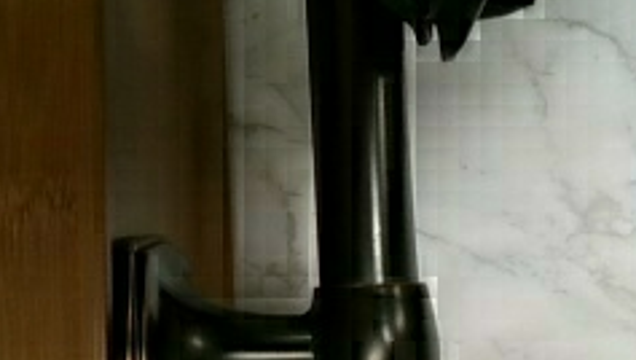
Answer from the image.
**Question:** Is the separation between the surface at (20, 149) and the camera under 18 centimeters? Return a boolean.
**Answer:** True

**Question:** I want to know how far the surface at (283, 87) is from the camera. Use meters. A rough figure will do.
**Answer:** Close to 0.26 meters.

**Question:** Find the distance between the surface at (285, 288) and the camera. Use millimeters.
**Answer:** Its depth is about 257 millimeters.

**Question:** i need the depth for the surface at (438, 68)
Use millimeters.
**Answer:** It's roughly 265 millimeters from the lens.

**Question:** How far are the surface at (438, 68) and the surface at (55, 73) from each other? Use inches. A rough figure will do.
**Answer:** It's about 6 inches.

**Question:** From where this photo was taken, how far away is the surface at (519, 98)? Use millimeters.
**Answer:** Approximately 263 millimeters.

